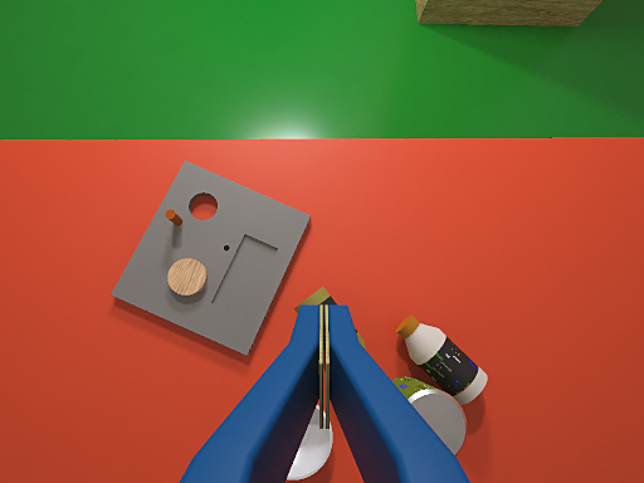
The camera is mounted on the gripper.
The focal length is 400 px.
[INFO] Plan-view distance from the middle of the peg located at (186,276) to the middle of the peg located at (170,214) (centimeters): 7.7
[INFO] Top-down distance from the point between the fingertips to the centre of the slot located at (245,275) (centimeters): 9.9
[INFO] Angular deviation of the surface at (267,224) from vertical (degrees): 90
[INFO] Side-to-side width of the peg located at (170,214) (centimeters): 1.2
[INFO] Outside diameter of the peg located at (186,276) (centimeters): 4.7
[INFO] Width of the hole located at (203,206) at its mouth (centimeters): 3.8
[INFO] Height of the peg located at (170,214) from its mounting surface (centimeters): 3.5
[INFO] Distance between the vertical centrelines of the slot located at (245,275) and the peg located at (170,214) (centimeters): 11.5
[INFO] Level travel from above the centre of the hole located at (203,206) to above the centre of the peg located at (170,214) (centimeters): 3.8
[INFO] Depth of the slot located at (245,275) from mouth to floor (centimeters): 0.5
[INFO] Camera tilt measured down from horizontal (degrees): 78
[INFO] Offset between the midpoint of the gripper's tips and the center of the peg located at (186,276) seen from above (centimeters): 15.9
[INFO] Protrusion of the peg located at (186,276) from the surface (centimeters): 1.2
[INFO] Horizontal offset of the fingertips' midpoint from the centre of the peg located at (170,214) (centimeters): 21.4
